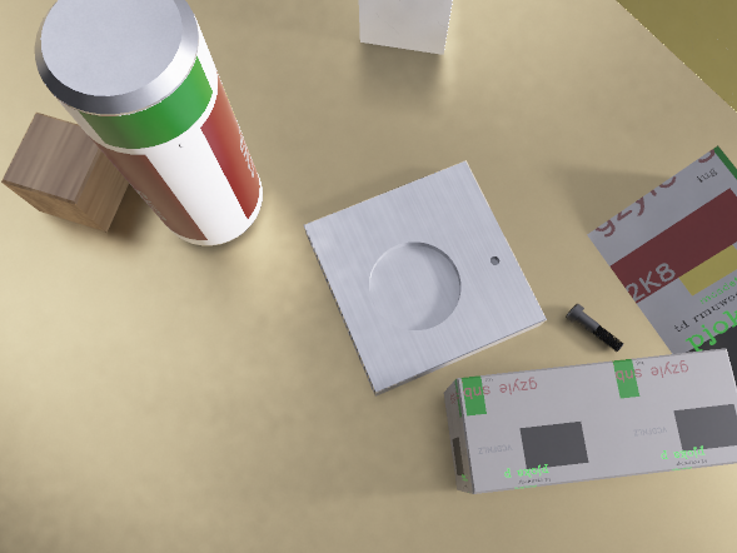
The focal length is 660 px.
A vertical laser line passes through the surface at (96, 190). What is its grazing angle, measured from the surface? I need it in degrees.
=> 0 degrees.
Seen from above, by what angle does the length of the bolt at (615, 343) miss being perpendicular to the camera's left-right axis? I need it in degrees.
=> 48 degrees.
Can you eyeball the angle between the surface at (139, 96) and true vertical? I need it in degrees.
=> 46 degrees.
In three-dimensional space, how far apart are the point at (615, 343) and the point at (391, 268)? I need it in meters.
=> 0.113 meters.
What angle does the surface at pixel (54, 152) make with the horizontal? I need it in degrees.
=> 0 degrees.
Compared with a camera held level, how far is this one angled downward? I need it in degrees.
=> 74 degrees.
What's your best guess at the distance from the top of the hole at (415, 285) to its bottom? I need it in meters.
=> 0.005 meters.
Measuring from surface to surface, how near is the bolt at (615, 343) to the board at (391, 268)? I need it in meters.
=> 0.012 meters.
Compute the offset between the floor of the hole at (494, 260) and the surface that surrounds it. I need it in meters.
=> 0.004 meters.
